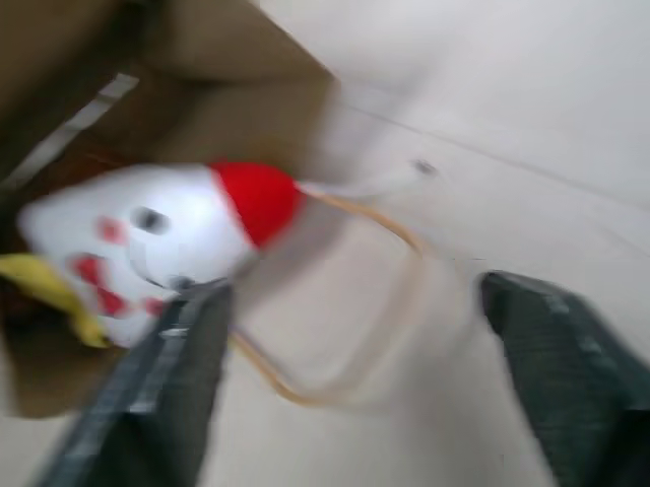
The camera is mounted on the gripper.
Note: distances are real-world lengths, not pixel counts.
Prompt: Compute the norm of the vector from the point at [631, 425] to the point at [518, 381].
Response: That's roughly 27 millimeters.

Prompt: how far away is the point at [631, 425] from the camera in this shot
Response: That's 58 millimeters.

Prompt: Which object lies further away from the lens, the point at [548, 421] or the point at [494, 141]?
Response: The point at [494, 141] is farther.

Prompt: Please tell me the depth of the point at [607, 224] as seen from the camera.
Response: That's 140 millimeters.

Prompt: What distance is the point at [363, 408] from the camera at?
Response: 139 millimeters, roughly.

